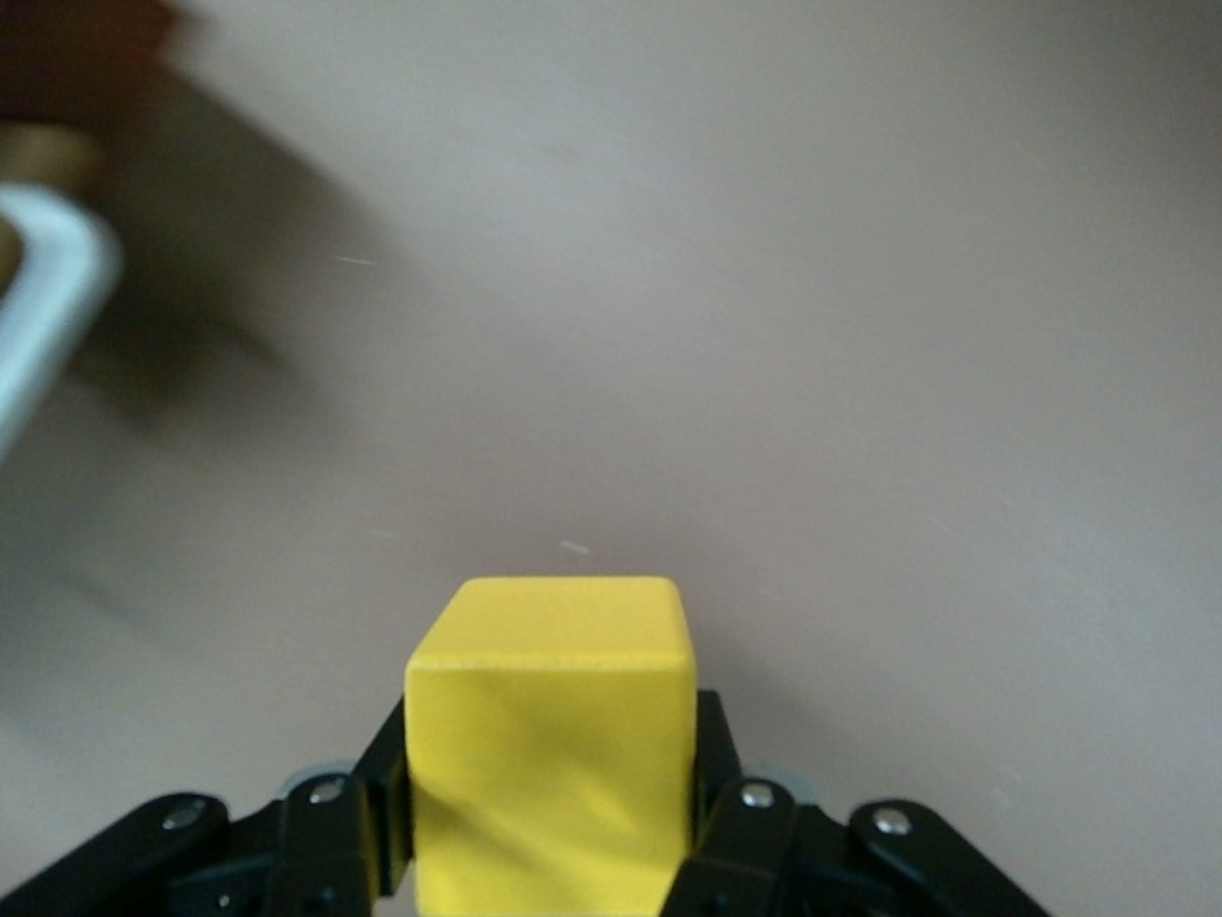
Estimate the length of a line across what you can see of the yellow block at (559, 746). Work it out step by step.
True size: about 5.2 cm
Edge pixels: (407, 746), (694, 746)
Size in the image = 694 - 407 = 287 px
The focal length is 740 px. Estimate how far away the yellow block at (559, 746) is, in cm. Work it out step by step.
Depth = focal length * true size / size in the image = 740 * 5.2 / 287 = 13.4 cm
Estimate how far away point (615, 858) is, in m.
0.14
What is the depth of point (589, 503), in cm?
39.9
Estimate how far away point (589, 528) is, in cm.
40.1
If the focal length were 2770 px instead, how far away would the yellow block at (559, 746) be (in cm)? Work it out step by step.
Depth = focal length * true size / size in the image = 2770 * 5.2 / 287 = 50.2 cm
